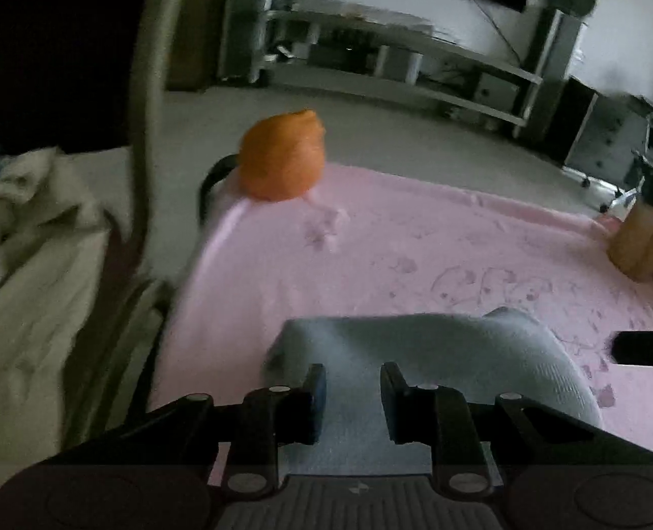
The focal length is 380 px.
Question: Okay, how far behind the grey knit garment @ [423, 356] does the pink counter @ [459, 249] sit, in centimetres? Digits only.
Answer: 20

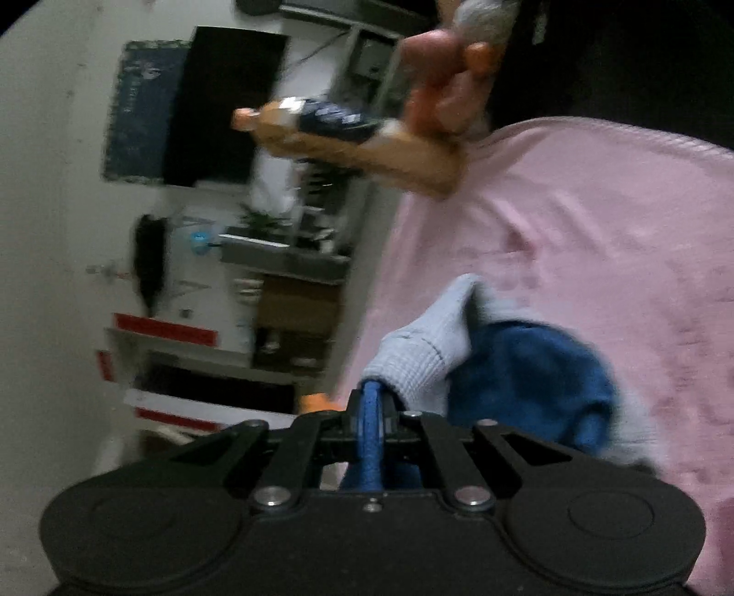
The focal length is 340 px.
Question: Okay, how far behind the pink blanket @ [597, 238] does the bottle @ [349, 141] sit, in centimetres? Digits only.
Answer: 15

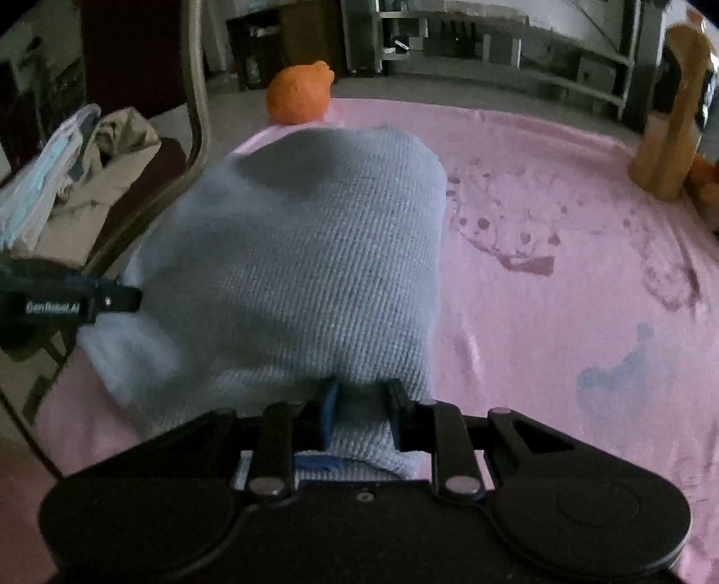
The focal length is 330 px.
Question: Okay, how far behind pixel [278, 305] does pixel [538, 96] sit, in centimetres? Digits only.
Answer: 146

